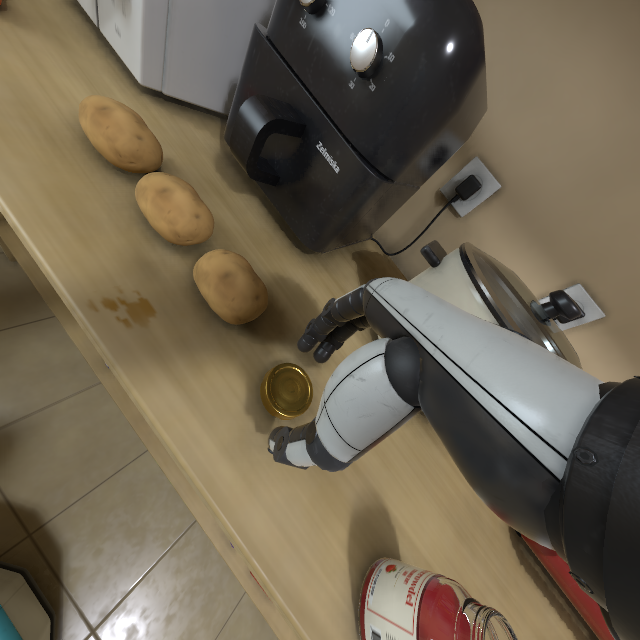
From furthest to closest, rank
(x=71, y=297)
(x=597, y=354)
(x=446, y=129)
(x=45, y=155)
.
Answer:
(x=597, y=354) → (x=446, y=129) → (x=45, y=155) → (x=71, y=297)

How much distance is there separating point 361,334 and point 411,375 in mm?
298

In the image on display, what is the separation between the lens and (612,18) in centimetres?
33.6

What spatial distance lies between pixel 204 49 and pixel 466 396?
562mm

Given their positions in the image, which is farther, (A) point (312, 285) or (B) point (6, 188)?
(A) point (312, 285)

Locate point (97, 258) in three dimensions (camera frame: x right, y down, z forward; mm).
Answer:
(-207, -57, 209)

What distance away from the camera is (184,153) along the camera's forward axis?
1.124 ft

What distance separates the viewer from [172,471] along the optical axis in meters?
0.67

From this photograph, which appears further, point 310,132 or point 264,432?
point 310,132

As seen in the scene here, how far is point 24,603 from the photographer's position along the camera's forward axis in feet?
1.56

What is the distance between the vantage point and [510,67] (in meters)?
0.41

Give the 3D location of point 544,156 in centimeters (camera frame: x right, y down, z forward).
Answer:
(42.2, -30.8, 42.2)

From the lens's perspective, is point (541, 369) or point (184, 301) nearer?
point (541, 369)

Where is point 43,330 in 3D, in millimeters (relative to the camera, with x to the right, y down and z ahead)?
(-976, 37, 792)

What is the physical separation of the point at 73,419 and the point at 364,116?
113.2 centimetres

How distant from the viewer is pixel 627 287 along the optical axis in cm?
42.7

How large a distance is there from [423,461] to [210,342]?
0.34 meters

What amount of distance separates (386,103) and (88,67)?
41.6 cm

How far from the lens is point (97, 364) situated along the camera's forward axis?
683 mm

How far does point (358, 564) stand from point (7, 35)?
697 millimetres

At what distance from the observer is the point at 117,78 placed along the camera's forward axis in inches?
13.15

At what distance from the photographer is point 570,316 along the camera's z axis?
292 millimetres

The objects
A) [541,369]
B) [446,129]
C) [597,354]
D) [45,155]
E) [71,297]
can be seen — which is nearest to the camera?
[541,369]
